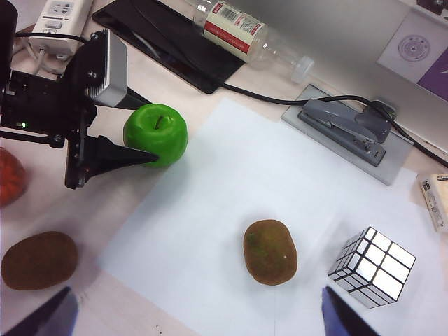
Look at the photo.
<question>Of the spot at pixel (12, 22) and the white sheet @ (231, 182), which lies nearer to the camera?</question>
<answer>the spot at pixel (12, 22)</answer>
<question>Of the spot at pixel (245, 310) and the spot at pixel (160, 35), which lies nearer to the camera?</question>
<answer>the spot at pixel (245, 310)</answer>
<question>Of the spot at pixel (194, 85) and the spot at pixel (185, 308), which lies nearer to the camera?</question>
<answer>the spot at pixel (185, 308)</answer>
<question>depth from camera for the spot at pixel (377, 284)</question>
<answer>0.328 m</answer>
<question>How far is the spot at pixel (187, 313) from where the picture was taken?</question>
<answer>0.354 m</answer>
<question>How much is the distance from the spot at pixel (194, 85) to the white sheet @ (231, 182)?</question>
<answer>0.176 m</answer>
